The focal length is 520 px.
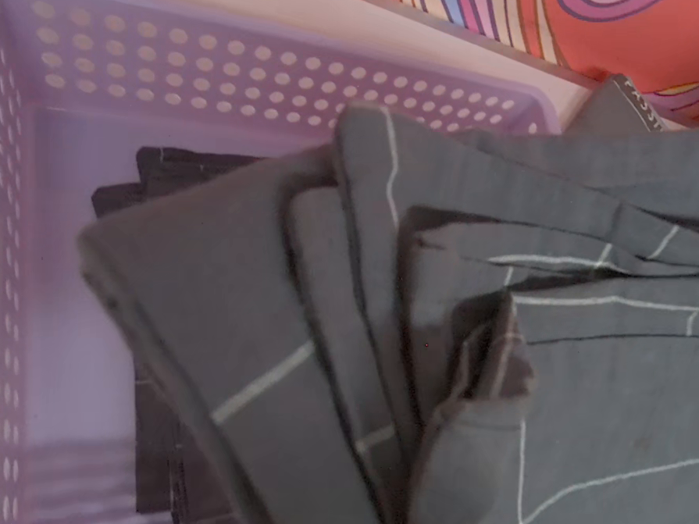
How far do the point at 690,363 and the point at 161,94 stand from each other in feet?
1.001

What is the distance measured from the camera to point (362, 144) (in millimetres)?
101

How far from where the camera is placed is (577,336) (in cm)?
12.3

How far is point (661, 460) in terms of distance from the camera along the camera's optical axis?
0.142 m

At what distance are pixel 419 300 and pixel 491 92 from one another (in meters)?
0.303

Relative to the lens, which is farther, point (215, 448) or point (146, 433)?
point (146, 433)

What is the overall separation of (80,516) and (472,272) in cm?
24.4

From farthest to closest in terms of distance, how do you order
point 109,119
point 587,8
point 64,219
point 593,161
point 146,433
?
point 587,8
point 109,119
point 64,219
point 146,433
point 593,161

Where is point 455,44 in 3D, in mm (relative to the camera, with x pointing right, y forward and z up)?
(101, 497, 184)

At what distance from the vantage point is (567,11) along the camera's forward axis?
1.694 ft

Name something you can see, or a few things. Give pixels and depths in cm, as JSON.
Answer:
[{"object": "pillowcase", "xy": [627, 431], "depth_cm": 13.5}, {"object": "basket", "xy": [2, 431], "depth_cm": 22.6}]

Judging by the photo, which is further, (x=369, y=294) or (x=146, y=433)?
(x=146, y=433)

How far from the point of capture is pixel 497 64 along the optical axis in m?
0.513

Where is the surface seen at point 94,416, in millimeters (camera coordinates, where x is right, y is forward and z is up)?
(-130, 279, -76)

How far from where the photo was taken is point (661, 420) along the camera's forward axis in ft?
0.456

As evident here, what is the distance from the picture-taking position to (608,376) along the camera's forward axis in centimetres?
12.9

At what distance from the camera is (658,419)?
139 millimetres

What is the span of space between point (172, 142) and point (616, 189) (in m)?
0.289
